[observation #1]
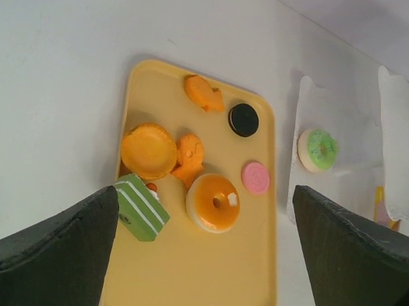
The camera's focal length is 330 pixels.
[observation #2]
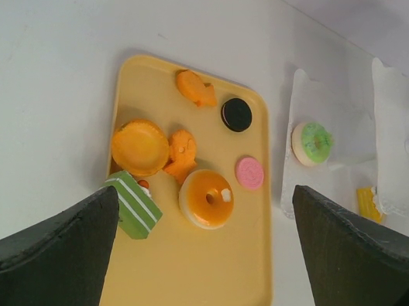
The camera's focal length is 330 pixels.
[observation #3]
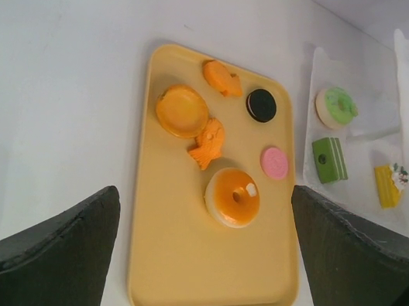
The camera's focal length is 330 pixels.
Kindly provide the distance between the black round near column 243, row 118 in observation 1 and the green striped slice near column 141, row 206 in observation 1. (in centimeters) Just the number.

20.3

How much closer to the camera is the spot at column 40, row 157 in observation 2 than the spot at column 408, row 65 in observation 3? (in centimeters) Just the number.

9.5

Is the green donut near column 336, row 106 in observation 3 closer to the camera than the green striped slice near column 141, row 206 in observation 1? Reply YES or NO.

NO

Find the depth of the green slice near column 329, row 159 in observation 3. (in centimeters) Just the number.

48.2

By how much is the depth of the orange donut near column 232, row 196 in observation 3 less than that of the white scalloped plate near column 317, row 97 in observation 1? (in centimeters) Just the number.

19.9

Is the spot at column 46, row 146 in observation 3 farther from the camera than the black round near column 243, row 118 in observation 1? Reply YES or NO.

NO

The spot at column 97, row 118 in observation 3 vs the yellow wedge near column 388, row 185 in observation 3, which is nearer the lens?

spot at column 97, row 118 in observation 3

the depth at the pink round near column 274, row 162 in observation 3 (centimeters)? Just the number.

45.1

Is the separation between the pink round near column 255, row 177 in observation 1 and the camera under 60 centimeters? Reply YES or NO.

YES

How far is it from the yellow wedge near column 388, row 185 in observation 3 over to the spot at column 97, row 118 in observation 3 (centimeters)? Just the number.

47.2

